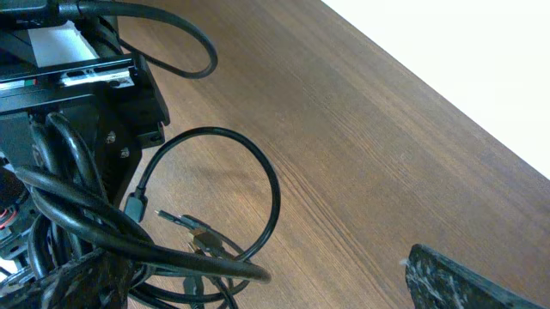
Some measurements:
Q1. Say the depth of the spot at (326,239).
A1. About 45.8 cm.

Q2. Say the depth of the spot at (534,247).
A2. About 48.1 cm.

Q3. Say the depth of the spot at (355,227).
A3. About 47.0 cm.

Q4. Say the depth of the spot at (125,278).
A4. About 8.8 cm.

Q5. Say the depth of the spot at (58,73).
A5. About 15.2 cm.

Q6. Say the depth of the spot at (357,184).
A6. About 50.7 cm.

